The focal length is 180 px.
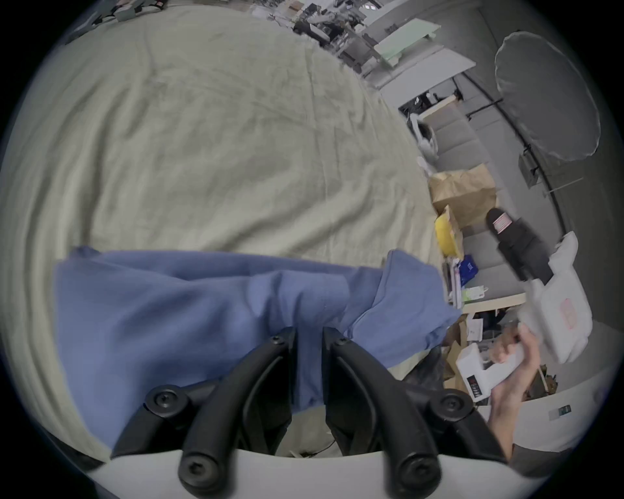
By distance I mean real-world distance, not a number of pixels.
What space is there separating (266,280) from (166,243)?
0.07m

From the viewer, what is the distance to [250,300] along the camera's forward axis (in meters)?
0.11

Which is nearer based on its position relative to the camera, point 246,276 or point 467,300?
point 246,276

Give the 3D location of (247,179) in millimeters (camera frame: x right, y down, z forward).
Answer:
(-54, -59, 141)

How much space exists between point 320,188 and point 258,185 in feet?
0.24

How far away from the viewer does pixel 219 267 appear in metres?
0.11

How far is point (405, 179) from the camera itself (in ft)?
1.34

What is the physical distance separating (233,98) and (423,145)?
2.957 feet

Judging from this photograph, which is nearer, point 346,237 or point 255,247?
point 255,247

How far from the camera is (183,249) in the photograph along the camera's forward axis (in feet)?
0.34

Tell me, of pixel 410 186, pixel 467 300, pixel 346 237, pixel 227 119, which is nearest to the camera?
pixel 227 119

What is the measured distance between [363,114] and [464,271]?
28.65 inches

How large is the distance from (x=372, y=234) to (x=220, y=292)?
200 millimetres

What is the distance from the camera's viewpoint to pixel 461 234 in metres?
0.69

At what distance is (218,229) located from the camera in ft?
0.39

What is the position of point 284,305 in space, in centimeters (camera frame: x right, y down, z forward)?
(-1.8, 3.7, 12.0)

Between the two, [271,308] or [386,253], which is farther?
[386,253]

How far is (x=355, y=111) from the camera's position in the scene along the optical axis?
33.7 centimetres

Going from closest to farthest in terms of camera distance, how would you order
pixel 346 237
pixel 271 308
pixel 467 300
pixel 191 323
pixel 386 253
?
pixel 191 323 < pixel 271 308 < pixel 346 237 < pixel 386 253 < pixel 467 300

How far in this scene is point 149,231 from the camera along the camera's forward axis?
0.288ft

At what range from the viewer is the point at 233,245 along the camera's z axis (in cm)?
12.4

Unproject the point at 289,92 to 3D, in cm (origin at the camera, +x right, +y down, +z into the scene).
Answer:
(-3.4, -23.8, 20.9)
